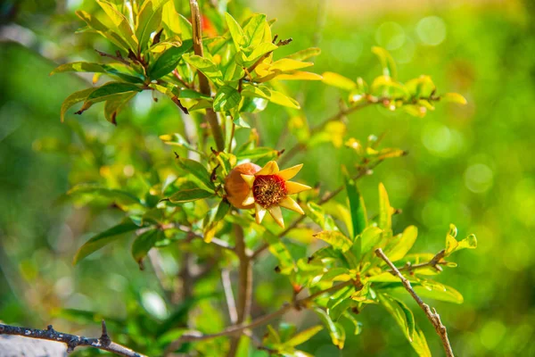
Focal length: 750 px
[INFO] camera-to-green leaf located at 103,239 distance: 0.443 metres.
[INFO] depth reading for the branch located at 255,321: 0.474 metres.
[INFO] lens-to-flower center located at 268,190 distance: 0.396 metres.
